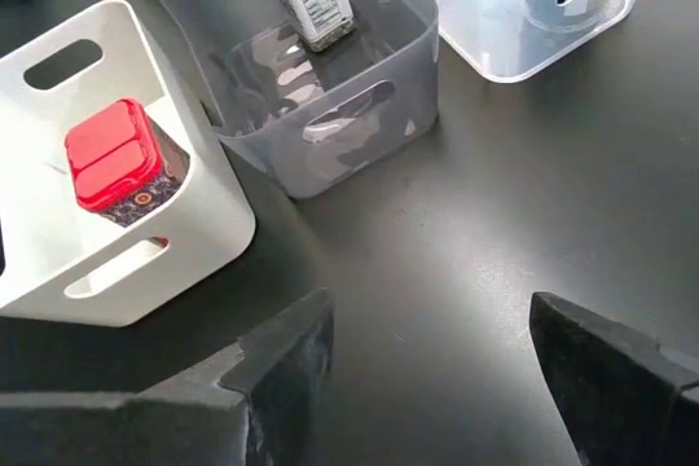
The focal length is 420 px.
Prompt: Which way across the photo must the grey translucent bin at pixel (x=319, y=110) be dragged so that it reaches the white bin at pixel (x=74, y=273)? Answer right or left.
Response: left

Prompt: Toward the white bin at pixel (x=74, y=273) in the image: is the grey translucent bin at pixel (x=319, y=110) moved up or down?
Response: down

